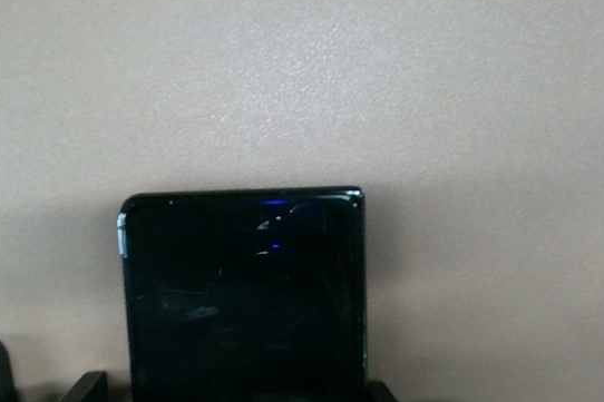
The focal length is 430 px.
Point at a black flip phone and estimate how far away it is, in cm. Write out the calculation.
Location: (243, 329)
Edge pixels: (130, 344), (366, 334)
Apparent size = √((366 − 130)² + (344 − 334)²) = 236 px
True size ≈ 6.6 cm
Distance = focal length × true size ÷ apparent size = 430 × 6.6 ÷ 236 = 12.0 cm
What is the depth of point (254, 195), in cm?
11.5
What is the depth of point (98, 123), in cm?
13.1
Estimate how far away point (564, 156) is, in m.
0.127
